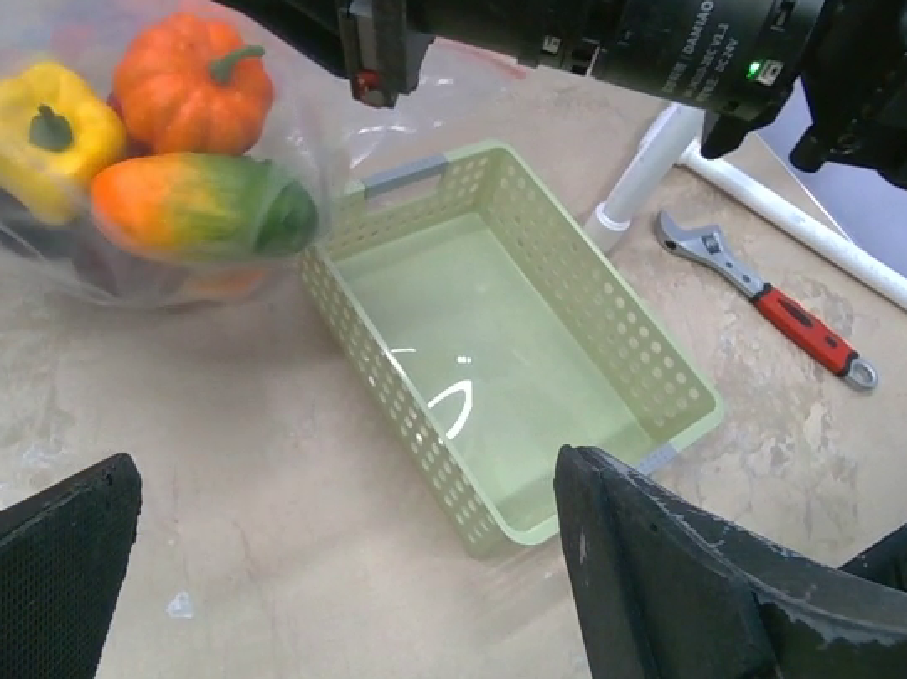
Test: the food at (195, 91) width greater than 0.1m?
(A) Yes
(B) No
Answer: (B)
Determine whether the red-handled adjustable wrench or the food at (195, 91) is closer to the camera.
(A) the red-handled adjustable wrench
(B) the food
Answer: (B)
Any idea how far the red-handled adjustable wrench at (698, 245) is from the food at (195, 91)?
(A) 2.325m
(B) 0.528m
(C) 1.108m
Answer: (B)
